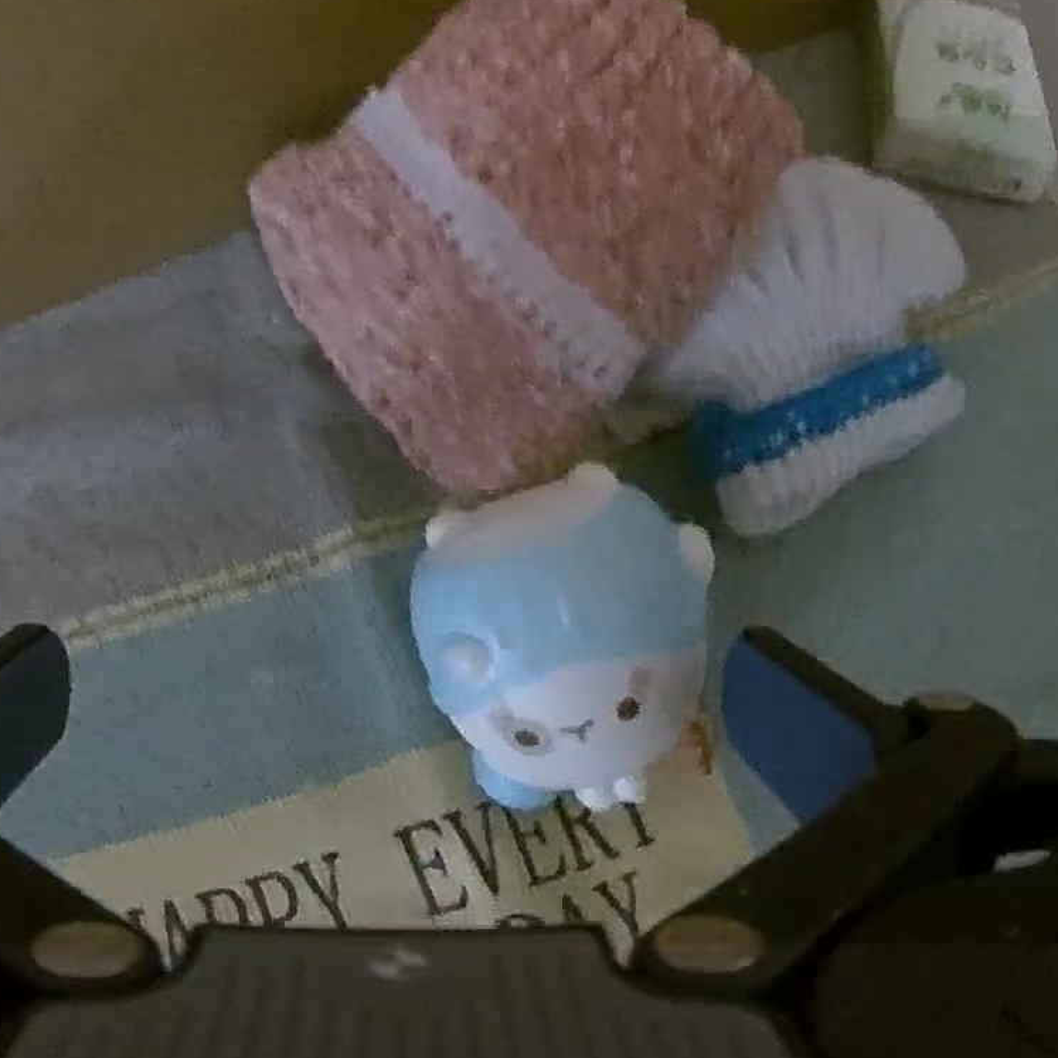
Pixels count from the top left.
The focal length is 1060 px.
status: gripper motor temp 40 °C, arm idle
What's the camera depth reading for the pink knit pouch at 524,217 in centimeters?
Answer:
approximately 15.7 centimeters
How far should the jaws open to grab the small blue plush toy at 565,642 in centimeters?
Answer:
approximately 4.4 centimeters
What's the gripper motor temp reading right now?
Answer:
40 °C
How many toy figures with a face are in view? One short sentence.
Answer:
There is one toy figure with a face.
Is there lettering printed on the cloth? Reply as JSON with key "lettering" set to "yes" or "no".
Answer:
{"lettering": "yes"}
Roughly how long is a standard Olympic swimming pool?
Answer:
50 metres
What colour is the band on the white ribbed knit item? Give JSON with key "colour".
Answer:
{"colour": "blue"}
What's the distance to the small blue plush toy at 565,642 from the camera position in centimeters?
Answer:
approximately 14.3 centimeters
